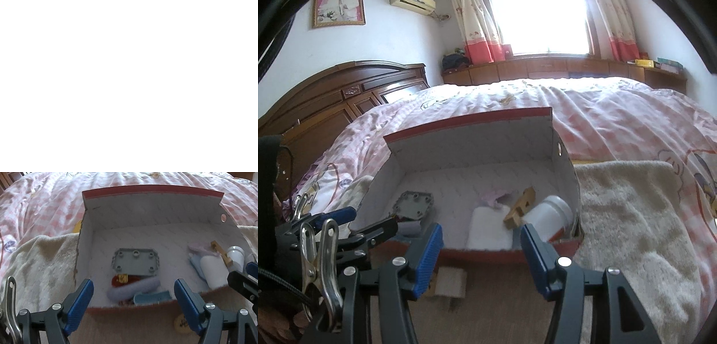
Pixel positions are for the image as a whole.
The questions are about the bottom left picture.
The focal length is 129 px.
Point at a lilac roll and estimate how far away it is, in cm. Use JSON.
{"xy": [134, 290], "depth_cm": 15.3}
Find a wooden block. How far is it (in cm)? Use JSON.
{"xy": [220, 252], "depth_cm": 18.1}
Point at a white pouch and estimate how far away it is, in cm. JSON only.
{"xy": [213, 272], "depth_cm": 15.7}
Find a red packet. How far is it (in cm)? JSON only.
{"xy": [120, 279], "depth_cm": 16.2}
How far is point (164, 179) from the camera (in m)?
0.393
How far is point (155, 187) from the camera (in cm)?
19.4
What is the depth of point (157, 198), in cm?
21.2
